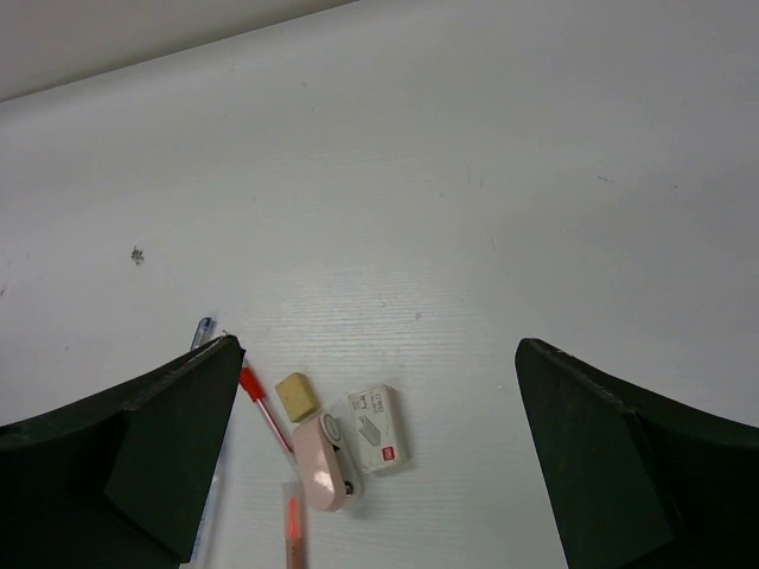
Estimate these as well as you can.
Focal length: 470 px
fingertip approach offset of the pink stapler at 323,466 (cm) ... 2.9
hand lateral shift for the pink stapler at 323,466 (cm; use signs: + is right) ... -3.5
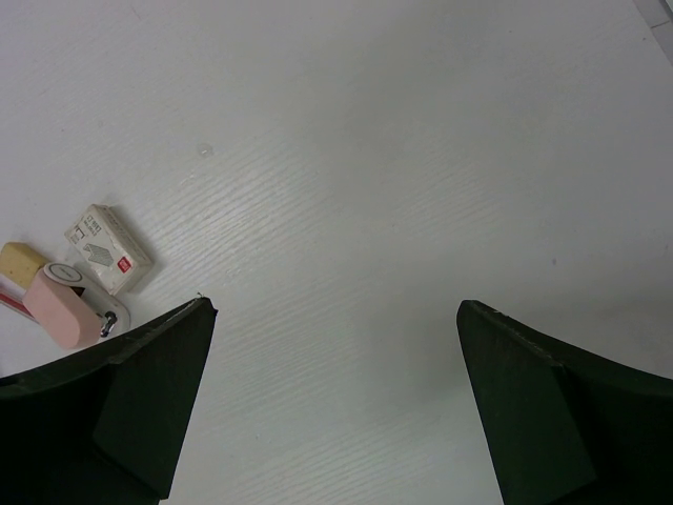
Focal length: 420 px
fingertip approach offset of the white labelled eraser at 107,248 (cm) ... 9.2
hand lateral shift for the pink eraser at 58,305 (cm; count right as positive) ... -16.7
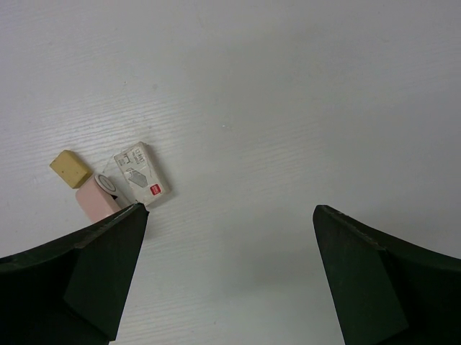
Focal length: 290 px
fingertip approach offset of the pink eraser at 96,203 (cm) ... 5.5
hand lateral shift for the tan eraser at 70,168 (cm; count right as positive) ... -14.9
